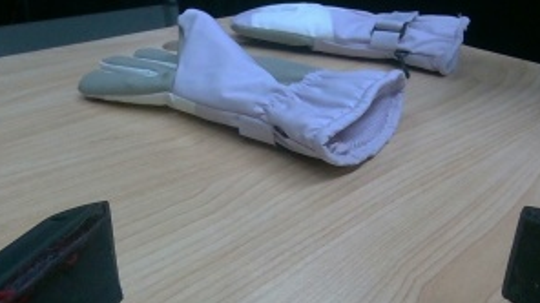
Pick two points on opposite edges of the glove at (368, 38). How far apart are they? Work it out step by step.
Physical size ≈ 23.3 cm
Edge pixels: (232, 26), (459, 46)
Size in the image = √((459 - 232)² + (46 - 26)²) = 228 px
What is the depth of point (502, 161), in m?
0.25
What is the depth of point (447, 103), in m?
0.32
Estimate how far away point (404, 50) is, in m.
0.37
